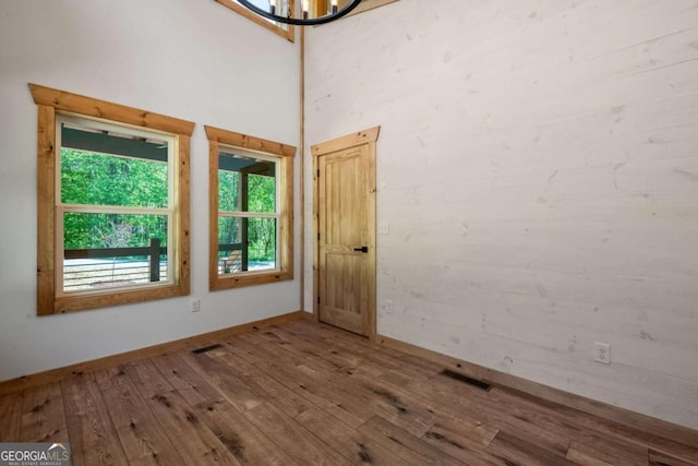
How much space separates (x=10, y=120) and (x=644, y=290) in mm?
4361

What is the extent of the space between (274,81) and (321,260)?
7.43ft

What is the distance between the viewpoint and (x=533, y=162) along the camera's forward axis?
2.22 m

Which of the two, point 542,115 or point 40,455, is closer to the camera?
point 40,455

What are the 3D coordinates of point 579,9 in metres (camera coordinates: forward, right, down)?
(2.03, 1.51, -1.47)

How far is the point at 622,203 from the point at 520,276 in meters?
0.75

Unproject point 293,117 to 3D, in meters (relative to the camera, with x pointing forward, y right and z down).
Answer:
(3.98, -0.71, -1.49)

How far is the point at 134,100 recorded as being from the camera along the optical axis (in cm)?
276

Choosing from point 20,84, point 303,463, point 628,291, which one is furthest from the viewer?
point 20,84

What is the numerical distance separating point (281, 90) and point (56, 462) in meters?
3.78

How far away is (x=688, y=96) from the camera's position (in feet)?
5.59

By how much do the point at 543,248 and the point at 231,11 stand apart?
385cm

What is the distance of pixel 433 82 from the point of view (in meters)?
2.76

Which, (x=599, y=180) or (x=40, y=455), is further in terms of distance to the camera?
(x=599, y=180)

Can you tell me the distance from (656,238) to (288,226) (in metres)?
3.36

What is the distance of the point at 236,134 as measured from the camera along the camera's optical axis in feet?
11.2

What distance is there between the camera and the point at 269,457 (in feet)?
5.23

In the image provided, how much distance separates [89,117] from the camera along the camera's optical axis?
2.56 metres

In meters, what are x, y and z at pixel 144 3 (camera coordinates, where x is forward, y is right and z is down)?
(2.80, -1.85, -2.07)

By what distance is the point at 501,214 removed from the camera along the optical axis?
238cm

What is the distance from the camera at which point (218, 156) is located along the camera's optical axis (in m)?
3.37

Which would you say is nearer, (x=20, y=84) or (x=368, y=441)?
(x=368, y=441)

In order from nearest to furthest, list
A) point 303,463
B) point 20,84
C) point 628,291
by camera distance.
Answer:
1. point 303,463
2. point 628,291
3. point 20,84
